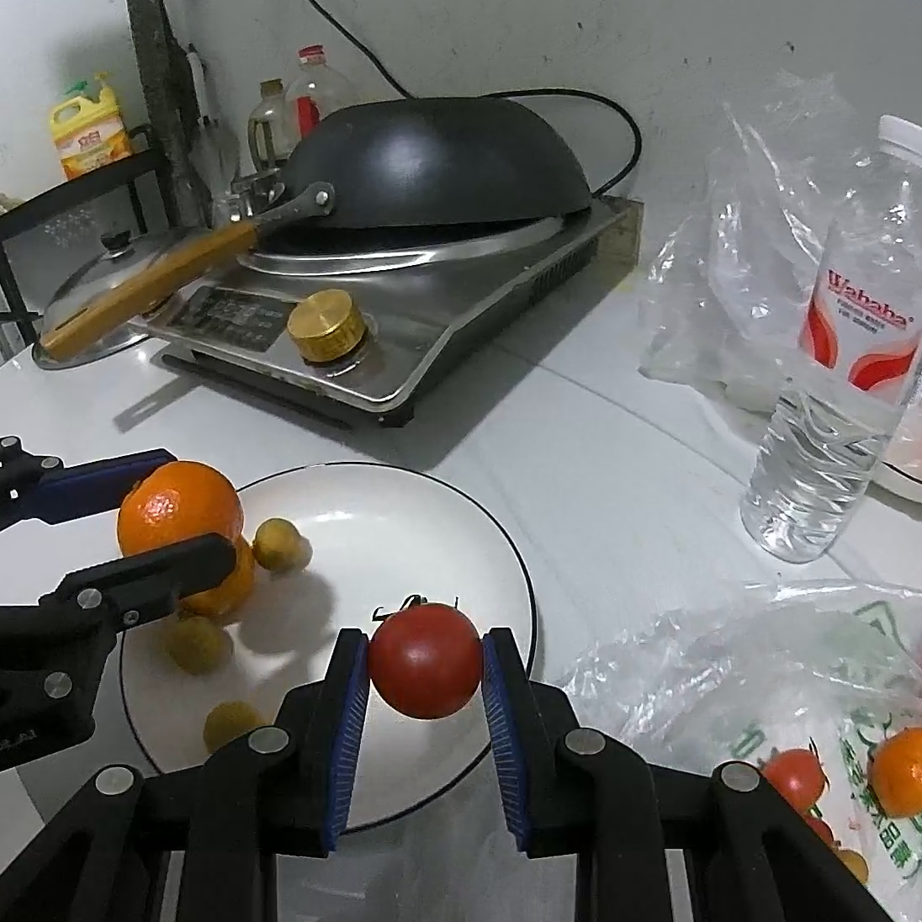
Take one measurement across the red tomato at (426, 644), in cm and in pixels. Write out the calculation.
Physical span ≈ 2.8 cm
Edges: (418, 719), (431, 602)
Span in the image = √((431 - 418)² + (719 - 602)²) = 118 px
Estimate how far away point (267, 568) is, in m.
0.24
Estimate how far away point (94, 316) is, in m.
0.29
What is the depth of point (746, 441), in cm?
29.7
